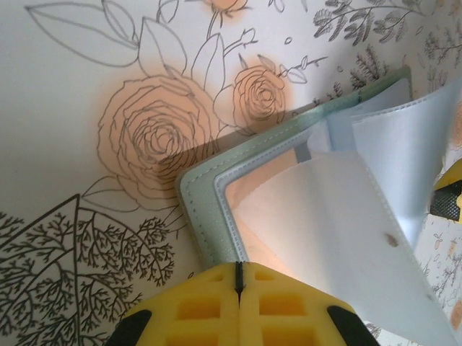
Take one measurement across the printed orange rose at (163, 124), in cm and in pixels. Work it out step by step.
Physical span ≈ 4.0 cm
Edges: (119, 182), (196, 83)
Apparent span = sqrt((196 - 119)^2 + (182 - 83)^2) = 125 px
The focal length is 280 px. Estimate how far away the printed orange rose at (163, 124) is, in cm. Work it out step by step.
Distance = focal length * physical span / apparent span = 280 * 4.0 / 125 = 9.0 cm
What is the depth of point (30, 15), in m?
0.065
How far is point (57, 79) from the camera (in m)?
0.070
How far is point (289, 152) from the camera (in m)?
0.109
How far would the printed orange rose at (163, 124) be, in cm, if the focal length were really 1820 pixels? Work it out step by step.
Distance = focal length * physical span / apparent span = 1820 * 4.0 / 125 = 58.2 cm
